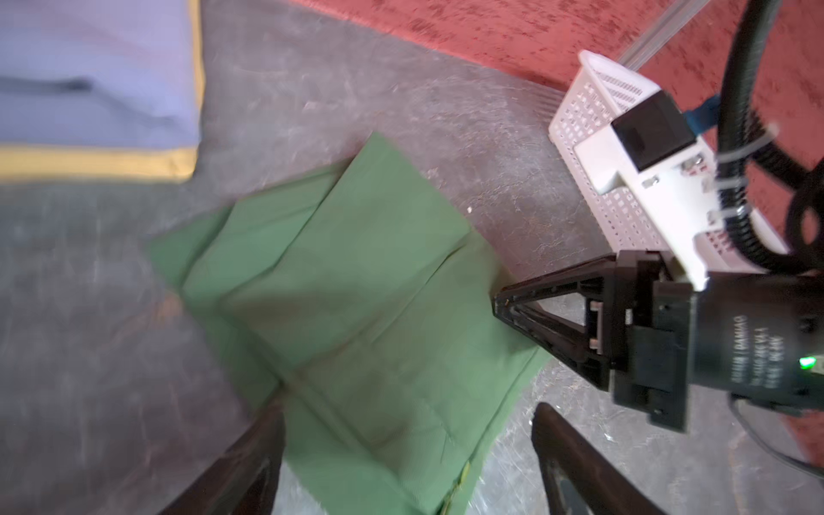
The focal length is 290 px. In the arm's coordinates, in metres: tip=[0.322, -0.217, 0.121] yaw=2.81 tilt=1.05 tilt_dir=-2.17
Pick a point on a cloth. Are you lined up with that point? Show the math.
Cloth: at (339, 280)
Going straight down, the gripper lands at: (338, 430)
Offset right in the picture ≈ -0.009 m
Offset up in the picture ≈ 0.086 m
Picture right, in the arm's axes = (cos(yaw), sin(yaw)) = (cos(2.81), sin(2.81)) = (-0.946, 0.326)
Picture up, in the arm's axes = (-sin(yaw), cos(yaw)) = (-0.326, -0.946)
Move = offset right · picture right + offset up · picture up = -0.009 · (-0.946, 0.326) + 0.086 · (-0.326, -0.946) = (-0.020, -0.084) m
Target = tip + move = (0.322, -0.217) + (-0.020, -0.084) = (0.302, -0.301) m
Distance to move = √((-0.020)² + (-0.084)²) = 0.086 m
Lined up (within 0.02 m)? 0.086 ≥ 0.02, so no
